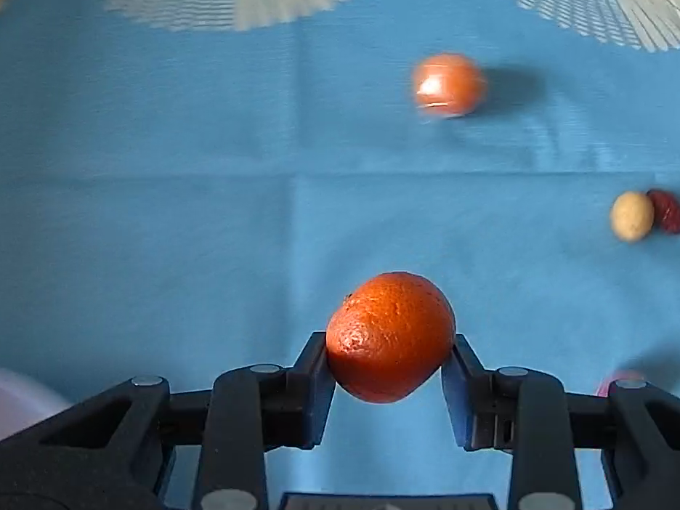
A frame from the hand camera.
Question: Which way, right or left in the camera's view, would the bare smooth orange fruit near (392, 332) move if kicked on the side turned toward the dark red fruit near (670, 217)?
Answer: Left

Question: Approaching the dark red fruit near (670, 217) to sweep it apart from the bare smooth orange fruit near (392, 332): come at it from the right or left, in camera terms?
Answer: Left

